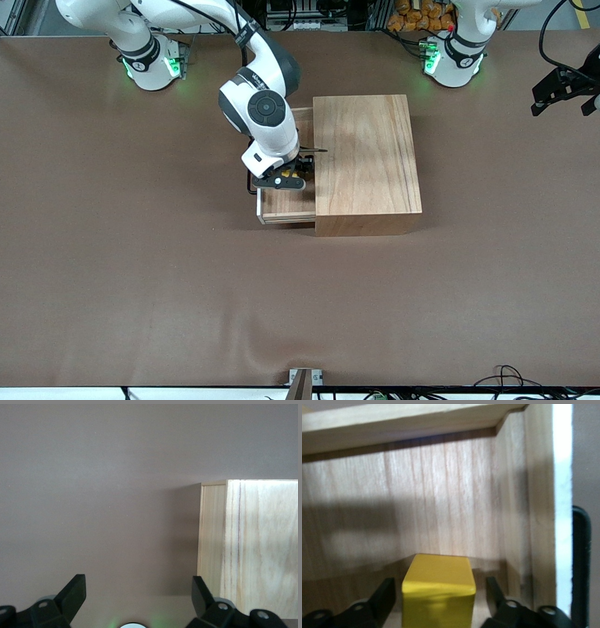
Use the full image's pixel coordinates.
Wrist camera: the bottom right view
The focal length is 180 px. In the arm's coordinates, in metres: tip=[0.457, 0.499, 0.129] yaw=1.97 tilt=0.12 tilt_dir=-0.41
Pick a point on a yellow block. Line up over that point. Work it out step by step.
Yellow block: at (438, 593)
Where the gripper would land: (440, 582)
Gap right in the picture ≈ 0.005 m
Gap up in the picture ≈ 0.019 m, after correcting for the viewing angle (in raw pixels, the point is below the landing spot)
Picture right, in the arm's axes = (cos(yaw), sin(yaw)) = (cos(1.97), sin(1.97)) = (-0.389, 0.921)
Picture up, in the arm's axes = (-sin(yaw), cos(yaw)) = (-0.921, -0.389)
Move = gap right × picture right + gap up × picture up = 0.005 × (-0.389, 0.921) + 0.019 × (-0.921, -0.389) = (-0.019, -0.003) m
Goal = tip + move = (0.457, 0.499) + (-0.019, -0.003) = (0.438, 0.496) m
Distance to move = √((-0.019)² + (-0.003)²) = 0.019 m
Lined up already (within 0.02 m)? 0.019 < 0.02, so yes
